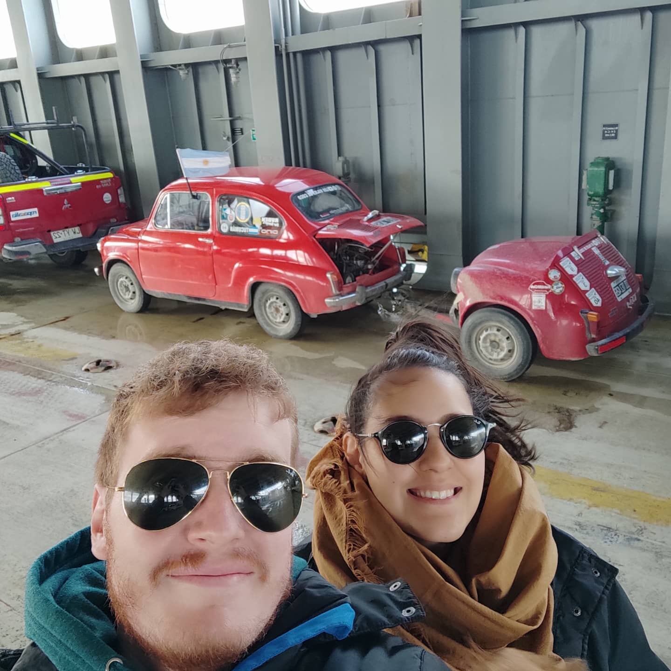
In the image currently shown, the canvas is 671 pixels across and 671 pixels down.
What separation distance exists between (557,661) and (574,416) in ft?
13.1

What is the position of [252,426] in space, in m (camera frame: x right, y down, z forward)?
(-0.17, 0.19, 1.35)

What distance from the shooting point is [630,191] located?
7789 millimetres

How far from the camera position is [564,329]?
558 cm

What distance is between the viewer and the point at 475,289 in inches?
236

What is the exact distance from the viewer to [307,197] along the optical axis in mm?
7453

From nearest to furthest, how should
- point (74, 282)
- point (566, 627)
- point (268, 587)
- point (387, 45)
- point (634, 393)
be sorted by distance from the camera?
point (268, 587) → point (566, 627) → point (634, 393) → point (387, 45) → point (74, 282)

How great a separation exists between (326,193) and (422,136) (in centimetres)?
221

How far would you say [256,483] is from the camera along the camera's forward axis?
1286 millimetres

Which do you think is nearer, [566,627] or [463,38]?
[566,627]

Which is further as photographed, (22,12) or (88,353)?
(22,12)

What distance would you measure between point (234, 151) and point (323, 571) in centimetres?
1051

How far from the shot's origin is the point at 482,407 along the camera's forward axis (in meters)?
1.93

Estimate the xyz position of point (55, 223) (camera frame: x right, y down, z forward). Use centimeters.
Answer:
(-419, -168, 983)

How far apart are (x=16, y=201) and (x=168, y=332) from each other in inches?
132

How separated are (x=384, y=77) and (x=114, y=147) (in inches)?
250

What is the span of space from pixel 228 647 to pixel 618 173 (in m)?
7.91

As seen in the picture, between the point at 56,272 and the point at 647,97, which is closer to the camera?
the point at 647,97

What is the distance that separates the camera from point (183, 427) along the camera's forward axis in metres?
1.31

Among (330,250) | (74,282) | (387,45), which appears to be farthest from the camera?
(74,282)

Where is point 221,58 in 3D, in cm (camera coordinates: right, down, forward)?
(-183, -444, 1054)

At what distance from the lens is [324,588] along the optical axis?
4.62 feet

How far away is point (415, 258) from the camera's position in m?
9.47
